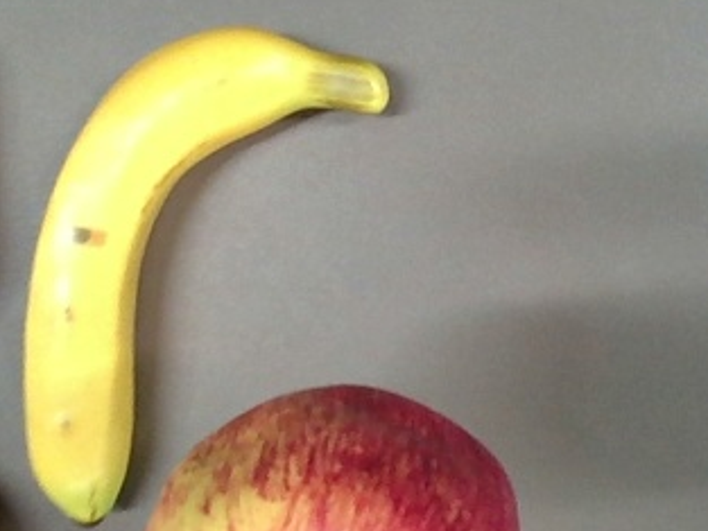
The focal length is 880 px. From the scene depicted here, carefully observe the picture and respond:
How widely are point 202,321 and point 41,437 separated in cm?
6.9

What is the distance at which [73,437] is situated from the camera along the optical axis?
0.985ft

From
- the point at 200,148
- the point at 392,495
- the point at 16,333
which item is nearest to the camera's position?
the point at 392,495

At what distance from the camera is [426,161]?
314mm

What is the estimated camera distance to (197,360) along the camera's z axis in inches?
12.97

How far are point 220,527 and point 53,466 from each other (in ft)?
0.660

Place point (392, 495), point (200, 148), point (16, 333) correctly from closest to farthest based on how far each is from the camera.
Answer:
point (392, 495) < point (200, 148) < point (16, 333)

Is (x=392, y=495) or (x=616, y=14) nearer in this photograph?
(x=392, y=495)

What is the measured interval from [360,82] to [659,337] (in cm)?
13.8

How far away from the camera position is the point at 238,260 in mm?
325

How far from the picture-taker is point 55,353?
0.295m

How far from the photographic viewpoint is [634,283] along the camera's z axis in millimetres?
309

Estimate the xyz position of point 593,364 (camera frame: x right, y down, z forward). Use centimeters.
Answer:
(8.7, 3.6, 31.2)

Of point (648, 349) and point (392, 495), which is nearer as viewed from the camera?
point (392, 495)

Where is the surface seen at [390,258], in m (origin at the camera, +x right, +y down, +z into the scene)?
(0.013, -0.002, 0.318)

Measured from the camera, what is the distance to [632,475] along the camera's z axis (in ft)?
1.027

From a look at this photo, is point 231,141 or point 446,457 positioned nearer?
point 446,457

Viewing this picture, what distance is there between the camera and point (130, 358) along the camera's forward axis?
1.029 ft

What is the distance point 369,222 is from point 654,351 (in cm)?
11.2

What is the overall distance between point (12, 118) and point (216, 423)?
5.36 inches

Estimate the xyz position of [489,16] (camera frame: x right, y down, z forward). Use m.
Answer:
(0.048, -0.087, 0.308)

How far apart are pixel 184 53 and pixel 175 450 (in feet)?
0.481

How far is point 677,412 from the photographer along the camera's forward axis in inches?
12.19
